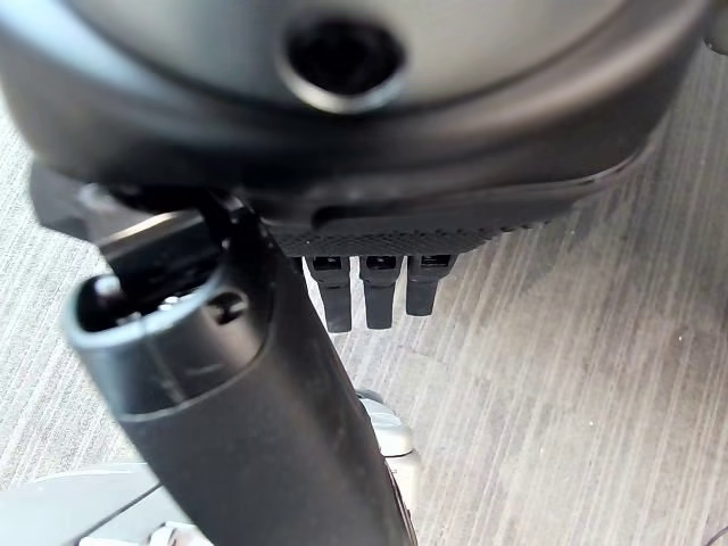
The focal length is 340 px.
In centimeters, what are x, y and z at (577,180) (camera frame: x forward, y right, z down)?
(6.2, 3.9, -1.9)

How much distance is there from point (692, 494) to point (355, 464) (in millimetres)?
753

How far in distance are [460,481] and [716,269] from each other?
0.57 metres

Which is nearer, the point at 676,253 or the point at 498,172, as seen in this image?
the point at 498,172

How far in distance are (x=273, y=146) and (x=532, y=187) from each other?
4.6cm

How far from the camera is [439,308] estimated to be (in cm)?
54.1

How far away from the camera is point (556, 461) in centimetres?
52.3

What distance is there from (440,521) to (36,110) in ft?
2.02

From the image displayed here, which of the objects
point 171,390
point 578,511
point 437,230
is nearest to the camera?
point 171,390

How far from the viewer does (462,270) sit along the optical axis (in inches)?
21.74

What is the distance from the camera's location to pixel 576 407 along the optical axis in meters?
0.54

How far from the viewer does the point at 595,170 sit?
0.201 ft

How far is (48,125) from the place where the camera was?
4.6 centimetres

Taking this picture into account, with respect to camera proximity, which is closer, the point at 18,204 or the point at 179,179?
the point at 179,179

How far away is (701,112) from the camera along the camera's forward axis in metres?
0.62

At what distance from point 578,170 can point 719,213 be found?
0.81 meters

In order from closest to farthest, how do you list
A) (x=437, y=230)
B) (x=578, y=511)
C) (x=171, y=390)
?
1. (x=171, y=390)
2. (x=437, y=230)
3. (x=578, y=511)

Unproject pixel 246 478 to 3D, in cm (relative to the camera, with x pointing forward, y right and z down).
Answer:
(6.2, -2.1, 3.5)

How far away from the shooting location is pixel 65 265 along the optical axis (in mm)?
554

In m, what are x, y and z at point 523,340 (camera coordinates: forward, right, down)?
(0.544, 0.257, 0.088)

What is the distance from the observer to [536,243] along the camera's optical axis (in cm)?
56.7

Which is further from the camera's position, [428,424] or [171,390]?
[428,424]

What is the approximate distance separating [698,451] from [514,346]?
0.35m
